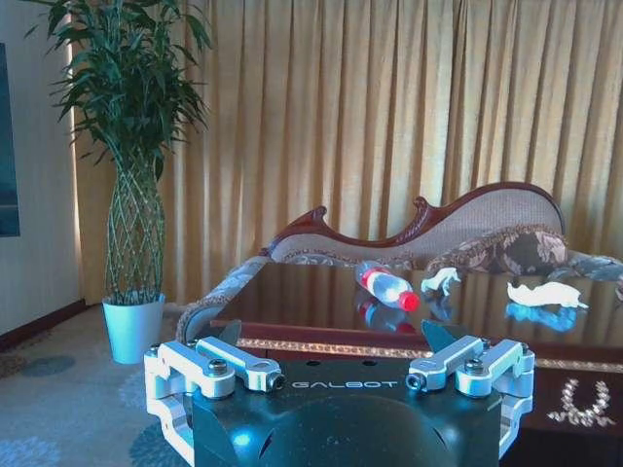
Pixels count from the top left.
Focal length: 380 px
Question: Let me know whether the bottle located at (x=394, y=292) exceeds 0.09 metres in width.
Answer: No.

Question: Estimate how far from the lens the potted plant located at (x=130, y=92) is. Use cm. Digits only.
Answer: 191.6

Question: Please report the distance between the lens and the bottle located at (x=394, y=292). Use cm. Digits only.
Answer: 69.0

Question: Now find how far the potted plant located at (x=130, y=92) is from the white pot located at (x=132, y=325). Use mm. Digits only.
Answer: 1221

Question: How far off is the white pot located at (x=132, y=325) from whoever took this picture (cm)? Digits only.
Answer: 207.6

